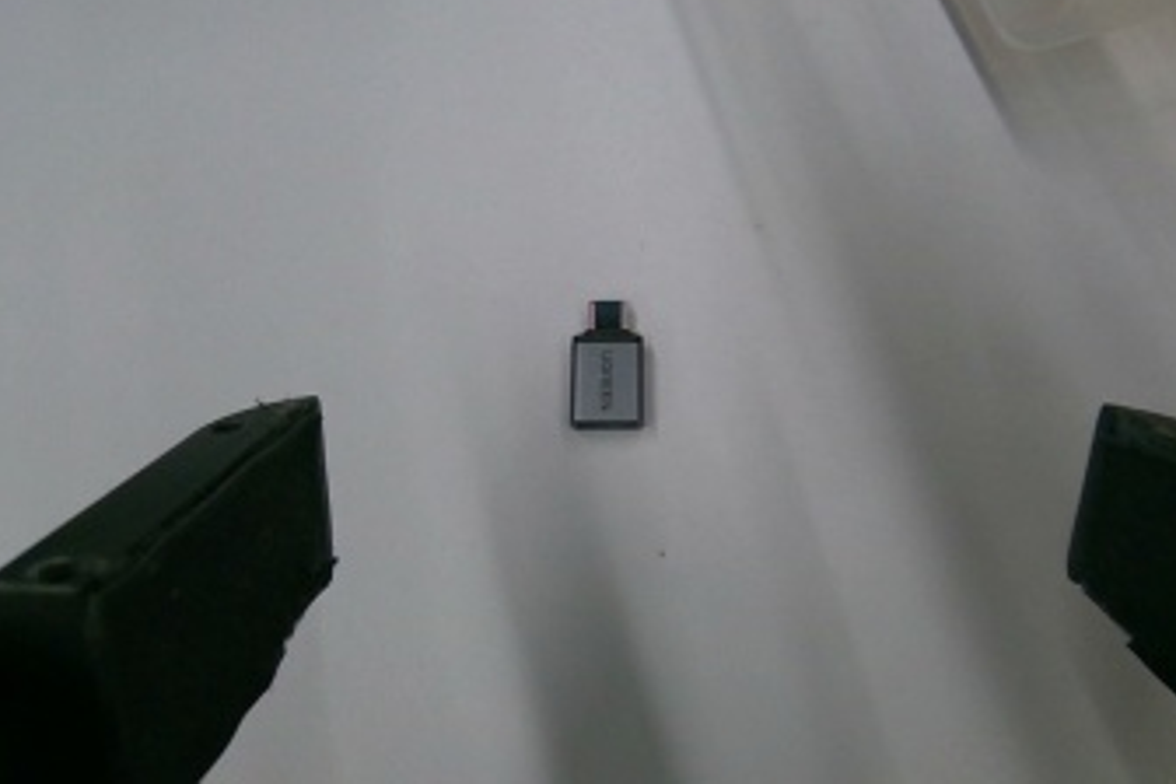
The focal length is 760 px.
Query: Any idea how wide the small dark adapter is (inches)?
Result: 0.5 inches
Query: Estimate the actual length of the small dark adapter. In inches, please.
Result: 1.0 inches
